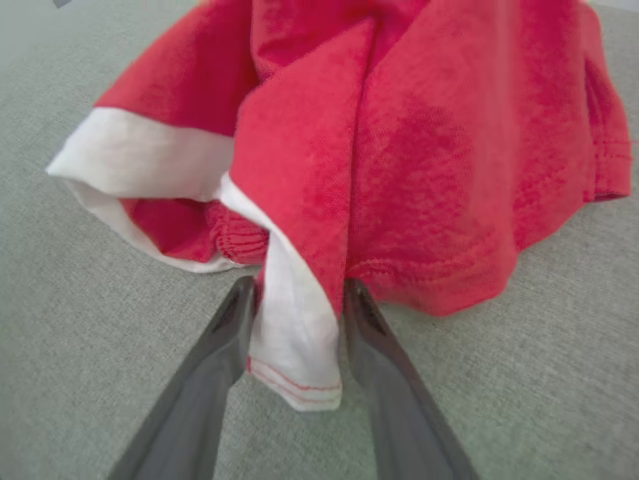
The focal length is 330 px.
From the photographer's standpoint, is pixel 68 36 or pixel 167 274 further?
pixel 68 36

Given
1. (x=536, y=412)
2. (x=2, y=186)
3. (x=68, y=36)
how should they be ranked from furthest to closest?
(x=68, y=36) → (x=2, y=186) → (x=536, y=412)

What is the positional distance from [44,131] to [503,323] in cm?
25.5

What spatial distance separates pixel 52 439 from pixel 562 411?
6.78 inches

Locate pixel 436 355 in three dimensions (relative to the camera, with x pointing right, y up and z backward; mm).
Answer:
(37, -37, -107)

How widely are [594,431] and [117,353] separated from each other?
0.161m

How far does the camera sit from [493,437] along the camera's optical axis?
3.69 inches

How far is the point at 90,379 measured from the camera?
0.121m

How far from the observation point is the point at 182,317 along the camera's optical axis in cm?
12.6

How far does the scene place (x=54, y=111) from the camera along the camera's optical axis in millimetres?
191

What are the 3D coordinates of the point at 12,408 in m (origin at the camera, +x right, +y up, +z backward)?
(-0.123, -0.068, -0.120)

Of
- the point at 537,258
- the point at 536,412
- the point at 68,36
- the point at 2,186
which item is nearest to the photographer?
the point at 536,412

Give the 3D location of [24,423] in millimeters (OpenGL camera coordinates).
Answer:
(-115, -72, -118)

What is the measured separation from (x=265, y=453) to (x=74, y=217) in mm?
145

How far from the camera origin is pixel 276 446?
0.338 feet

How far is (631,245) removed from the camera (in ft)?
0.384

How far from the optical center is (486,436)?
94 millimetres

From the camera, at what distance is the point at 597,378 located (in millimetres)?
98

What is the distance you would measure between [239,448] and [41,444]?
0.261ft

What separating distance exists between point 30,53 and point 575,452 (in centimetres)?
38.6

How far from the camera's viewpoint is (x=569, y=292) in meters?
0.111

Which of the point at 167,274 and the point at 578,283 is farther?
the point at 167,274

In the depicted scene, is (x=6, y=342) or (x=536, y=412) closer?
(x=536, y=412)
